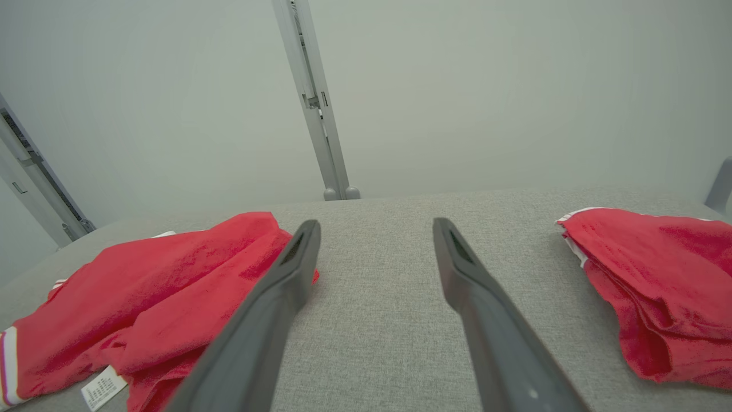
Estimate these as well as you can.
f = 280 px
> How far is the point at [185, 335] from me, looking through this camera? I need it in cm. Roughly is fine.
approx. 22 cm
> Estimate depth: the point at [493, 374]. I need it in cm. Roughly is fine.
approx. 6 cm
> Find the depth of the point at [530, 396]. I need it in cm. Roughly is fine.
approx. 5 cm
